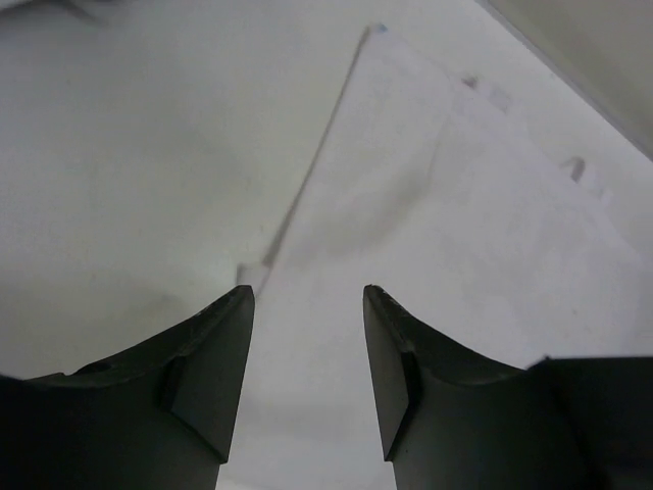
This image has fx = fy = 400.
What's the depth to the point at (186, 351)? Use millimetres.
About 84 mm.
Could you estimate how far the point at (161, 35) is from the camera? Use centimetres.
It's 21.8 cm away.
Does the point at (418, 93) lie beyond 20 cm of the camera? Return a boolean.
true
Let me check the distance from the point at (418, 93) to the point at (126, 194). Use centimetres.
Around 21.4 cm, point to point.
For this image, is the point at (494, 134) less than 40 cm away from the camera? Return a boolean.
true
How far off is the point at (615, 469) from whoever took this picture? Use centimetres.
Around 2.9 cm.
